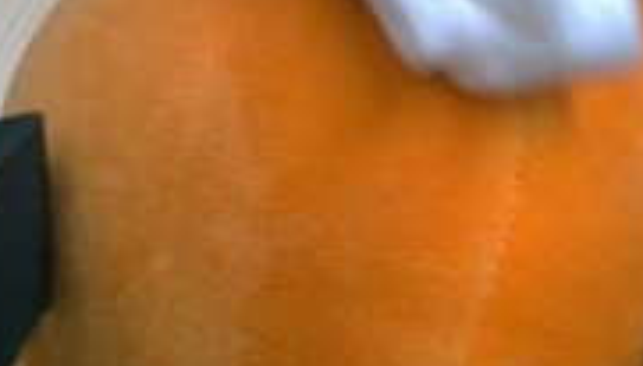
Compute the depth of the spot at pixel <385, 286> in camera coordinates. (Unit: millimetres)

84

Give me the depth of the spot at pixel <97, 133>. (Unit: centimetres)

8.8

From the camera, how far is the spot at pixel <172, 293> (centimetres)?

8.0

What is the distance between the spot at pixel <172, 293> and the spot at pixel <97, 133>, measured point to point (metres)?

0.021

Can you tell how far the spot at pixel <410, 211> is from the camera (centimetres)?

8.4

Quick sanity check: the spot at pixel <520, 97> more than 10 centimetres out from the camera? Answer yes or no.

No.

